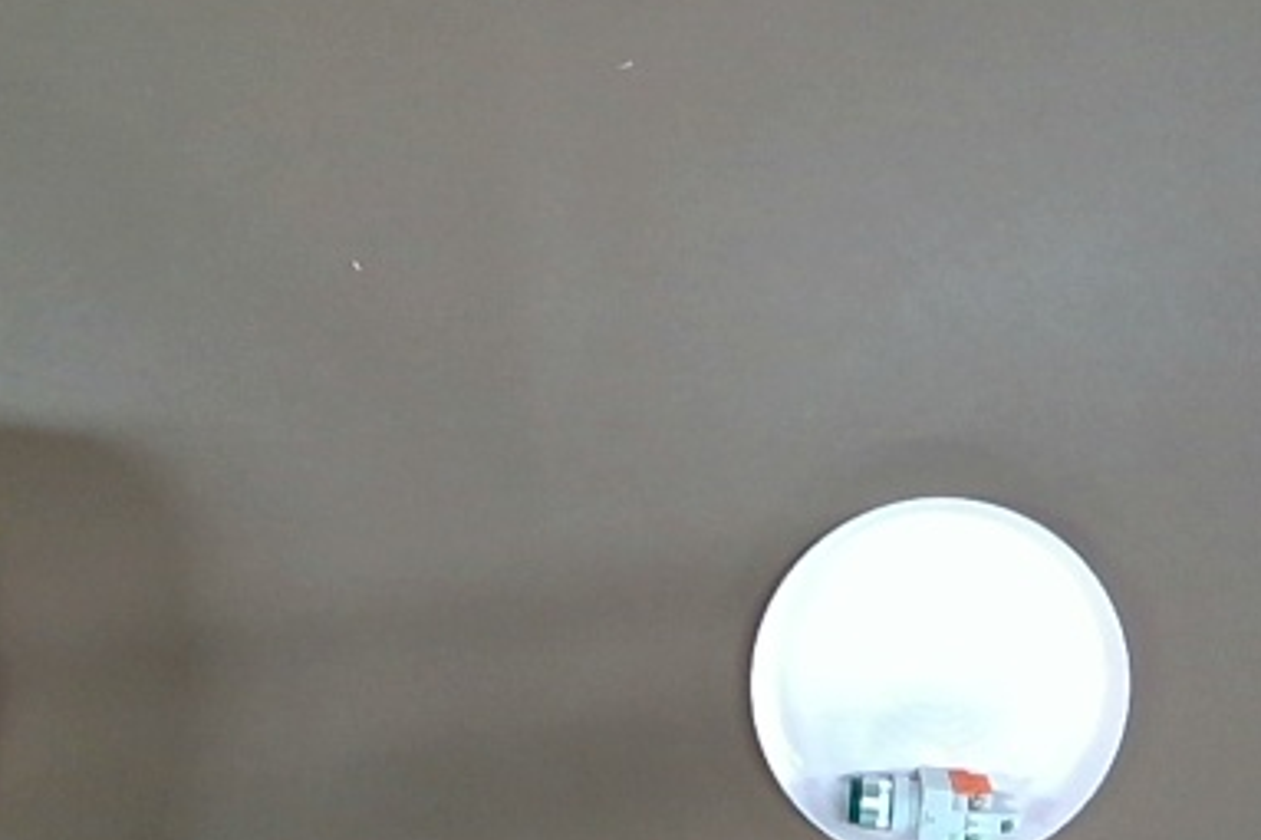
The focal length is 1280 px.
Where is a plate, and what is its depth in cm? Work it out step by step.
Location: (939, 630)
Edges: (752, 683), (1127, 683)
Size in pixels = 1127 - 752 = 375 px
True size: about 18.5 cm
Distance from the camera = focal length * true size / size in pixels = 1280 * 18.5 / 375 = 63.1 cm
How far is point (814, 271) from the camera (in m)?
0.63
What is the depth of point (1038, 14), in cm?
62.0
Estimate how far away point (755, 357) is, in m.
0.64
